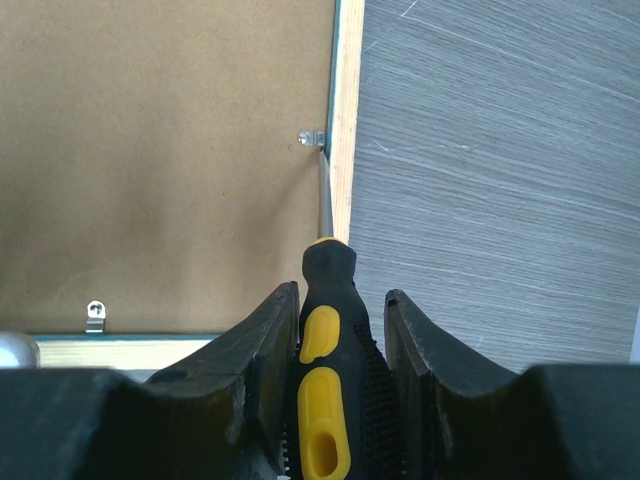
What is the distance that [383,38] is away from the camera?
0.268m

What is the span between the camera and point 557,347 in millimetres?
305

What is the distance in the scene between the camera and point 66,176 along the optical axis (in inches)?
8.82

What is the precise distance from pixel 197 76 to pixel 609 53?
296 millimetres

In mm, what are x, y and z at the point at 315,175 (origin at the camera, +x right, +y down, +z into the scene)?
(-2, -38, 254)

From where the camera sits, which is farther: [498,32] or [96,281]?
[498,32]

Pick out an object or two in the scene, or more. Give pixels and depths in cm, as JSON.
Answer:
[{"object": "screwdriver", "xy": [327, 340], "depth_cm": 11.2}]

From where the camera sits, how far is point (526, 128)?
0.294 metres

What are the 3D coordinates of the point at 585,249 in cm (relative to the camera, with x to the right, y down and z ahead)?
(19.9, 0.7, 30.9)

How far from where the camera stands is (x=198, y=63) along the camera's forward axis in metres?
0.237

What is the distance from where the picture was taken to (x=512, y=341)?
29.6 centimetres

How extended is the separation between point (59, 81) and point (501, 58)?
0.868 ft

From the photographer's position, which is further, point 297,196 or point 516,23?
point 516,23

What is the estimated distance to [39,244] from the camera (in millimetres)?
222

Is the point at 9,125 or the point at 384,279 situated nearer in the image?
the point at 9,125

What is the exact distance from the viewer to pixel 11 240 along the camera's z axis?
0.219 m

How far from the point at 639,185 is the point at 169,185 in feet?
1.117

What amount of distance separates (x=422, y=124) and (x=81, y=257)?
21.0 centimetres
